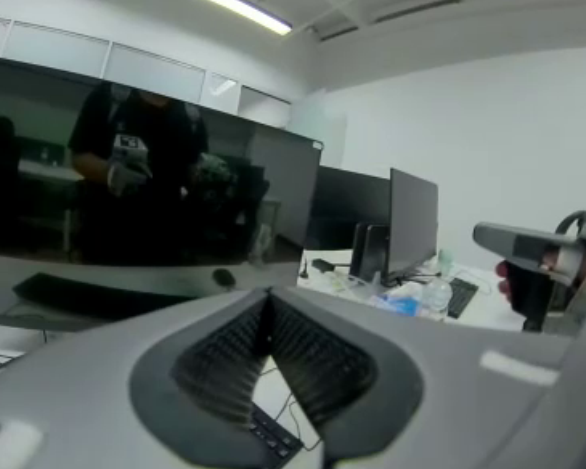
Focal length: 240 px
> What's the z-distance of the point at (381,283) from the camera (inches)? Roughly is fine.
40 inches
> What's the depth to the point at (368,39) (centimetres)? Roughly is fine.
251 centimetres
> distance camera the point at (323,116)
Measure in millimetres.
2692 millimetres
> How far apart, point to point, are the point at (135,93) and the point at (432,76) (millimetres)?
2811 millimetres
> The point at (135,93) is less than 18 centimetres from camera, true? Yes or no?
no
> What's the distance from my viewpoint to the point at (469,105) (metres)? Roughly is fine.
1.80 metres
